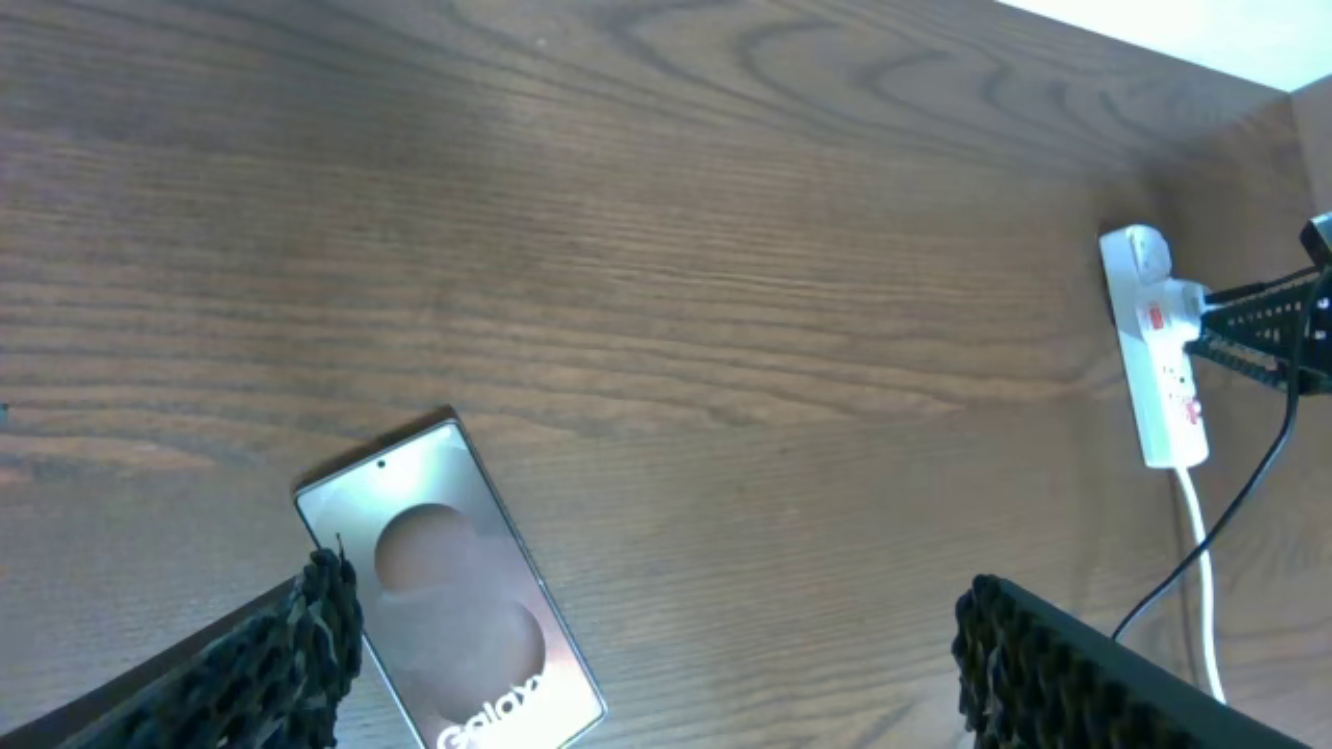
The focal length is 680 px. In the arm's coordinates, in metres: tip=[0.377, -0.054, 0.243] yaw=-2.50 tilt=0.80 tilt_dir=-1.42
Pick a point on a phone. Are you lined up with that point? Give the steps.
Phone: at (473, 652)
Spot straight below the gripper: (434, 556)
Gap right in the image ≈ 0.020 m
Gap up in the image ≈ -0.043 m
Image right, in the arm's axes = (cos(yaw), sin(yaw)) = (cos(-2.50), sin(-2.50)) = (-0.801, -0.598)
Image up, in the arm's axes = (-sin(yaw), cos(yaw)) = (0.598, -0.801)
Move = gap right × image right + gap up × image up = 0.020 × (-0.801, -0.598) + (-0.043) × (0.598, -0.801) = (-0.042, 0.022) m
New position = tip + move = (0.377, -0.054) + (-0.042, 0.022) = (0.335, -0.032) m
Length of the move = √((-0.042)² + 0.022²) = 0.047 m
Lined up (within 0.02 m)? 0.047 ≥ 0.02, so no
